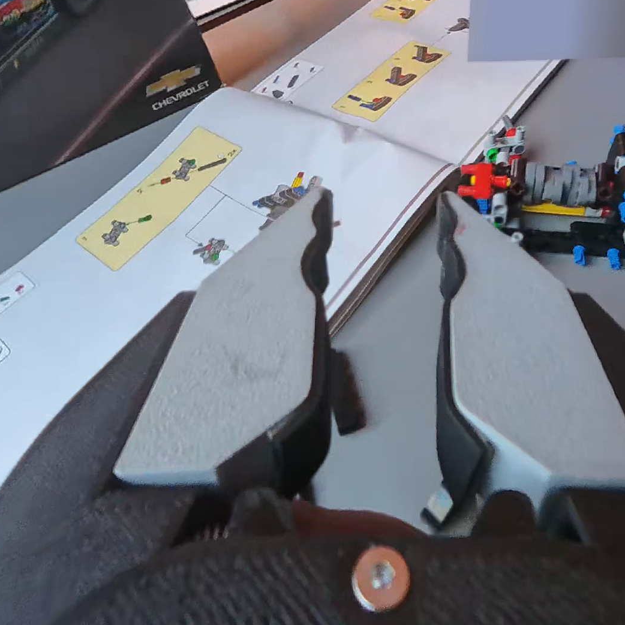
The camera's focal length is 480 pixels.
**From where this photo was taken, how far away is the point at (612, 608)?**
4.8 cm

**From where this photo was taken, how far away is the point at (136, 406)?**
8.0 cm

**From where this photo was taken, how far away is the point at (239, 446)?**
7.2 cm

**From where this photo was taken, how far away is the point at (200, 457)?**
7.2 cm

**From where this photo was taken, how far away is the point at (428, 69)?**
32.6 cm

